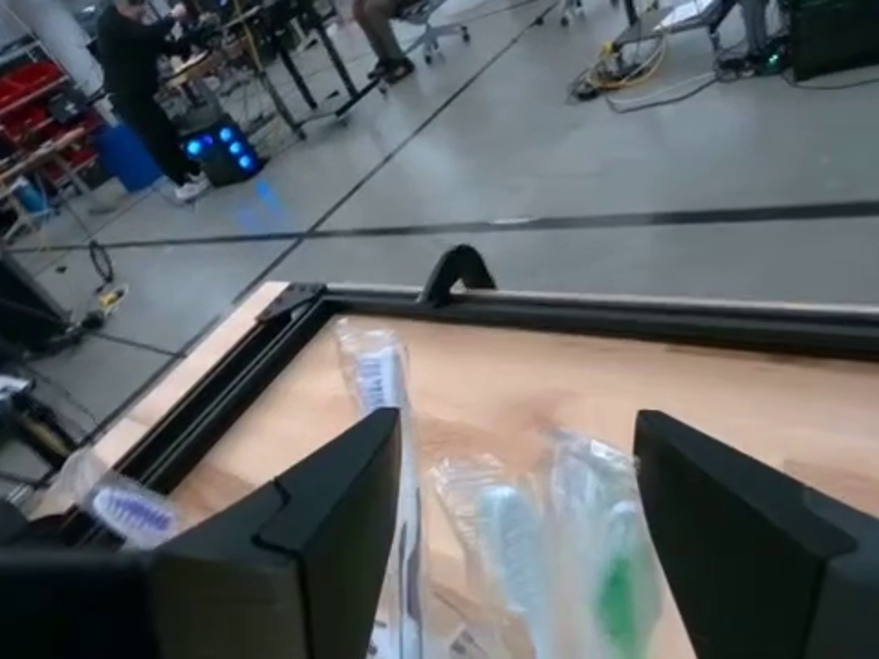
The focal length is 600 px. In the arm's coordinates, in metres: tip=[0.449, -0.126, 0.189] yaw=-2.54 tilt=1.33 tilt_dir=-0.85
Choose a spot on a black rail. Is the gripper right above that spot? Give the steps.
Black rail: at (645, 312)
Where the gripper would land: below the picture
Error right in the picture ≈ 0.041 m
Error up in the picture ≈ 0.256 m
Picture right, in the arm's axes = (cos(yaw), sin(yaw)) = (cos(-2.54), sin(-2.54)) = (-0.824, -0.566)
Picture up, in the arm's axes = (-sin(yaw), cos(yaw)) = (0.566, -0.824)
Move = error right × picture right + error up × picture up = 0.041 × (-0.824, -0.566) + 0.256 × (0.566, -0.824) = (0.111, -0.234) m
Target = tip + move = (0.449, -0.126) + (0.111, -0.234) = (0.560, -0.360) m
Length of the move = √(0.111² + (-0.234)²) = 0.259 m
Lined up (within 0.02 m)? 0.259 ≥ 0.02, so no
